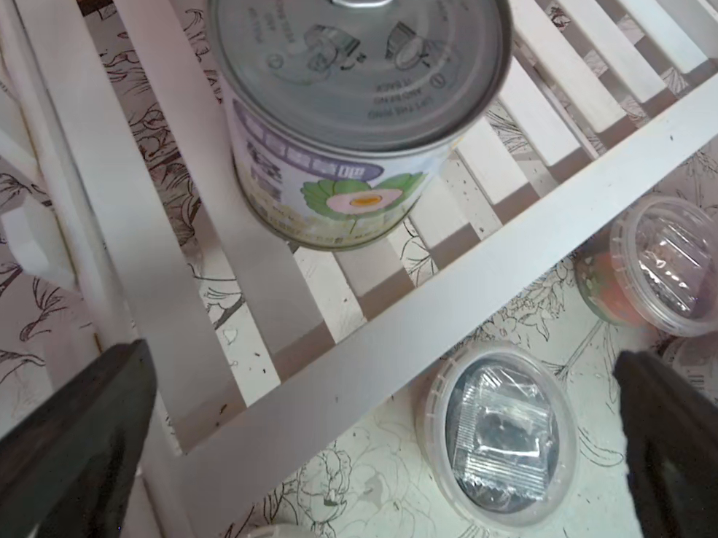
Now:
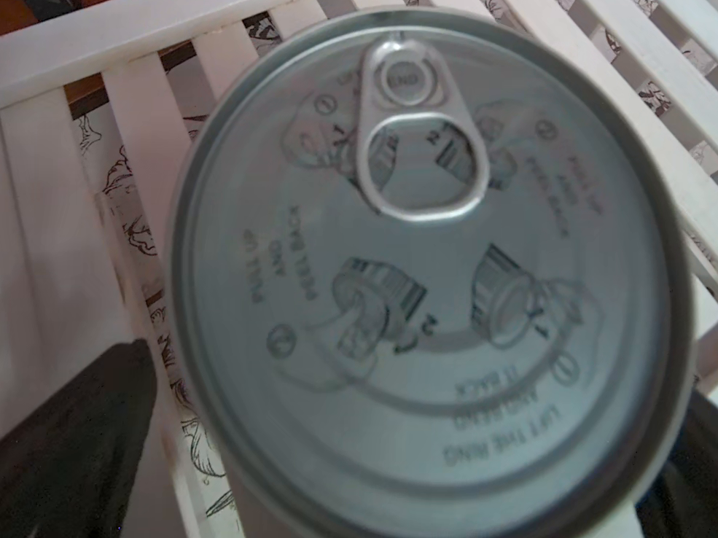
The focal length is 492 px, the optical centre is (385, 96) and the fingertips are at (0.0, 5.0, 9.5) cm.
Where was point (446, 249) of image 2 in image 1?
[372, 23]
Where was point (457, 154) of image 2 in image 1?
out of view
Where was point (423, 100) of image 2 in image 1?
out of view
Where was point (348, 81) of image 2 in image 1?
out of view
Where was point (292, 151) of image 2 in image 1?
out of view
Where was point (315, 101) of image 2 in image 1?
out of view
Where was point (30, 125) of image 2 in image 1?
[40, 2]
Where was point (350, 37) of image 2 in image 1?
out of view
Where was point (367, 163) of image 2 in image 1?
out of view
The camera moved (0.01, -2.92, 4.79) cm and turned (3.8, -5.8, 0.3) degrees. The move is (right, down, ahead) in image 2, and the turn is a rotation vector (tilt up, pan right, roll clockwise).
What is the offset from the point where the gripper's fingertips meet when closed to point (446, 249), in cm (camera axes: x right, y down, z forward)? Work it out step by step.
In image 1: (372, 23)
Lens distortion: small, but non-square pixels can throw off triangulation
Depth by eye ≈ 7.0 cm
Right of the camera ≈ 0.9 cm
Down from the camera ≈ 2.0 cm
Offset = (right, down, depth) - fingertips = (0.9, 2.0, 7.0) - (0.0, 5.0, 9.5) = (0.9, -3.0, -2.5) cm
Would closing now pinch that exact spot? no
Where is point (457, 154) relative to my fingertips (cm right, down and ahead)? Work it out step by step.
In image 1: out of view, so can't triangulate
Depth by eye ≈ 7.8 cm
Right of the camera = (x - centre x) * depth / focal length = (457 - 385) * 7.8 / 492 = 1.1 cm
Down from the camera = (y - centre y) * depth / focal length = (154 - 96) * 7.8 / 492 = 0.9 cm
Offset = (right, down, depth) - fingertips = (1.1, 0.9, 7.8) - (0.0, 5.0, 9.5) = (1.1, -4.1, -1.7) cm
Would closing now pinch that exact spot? no
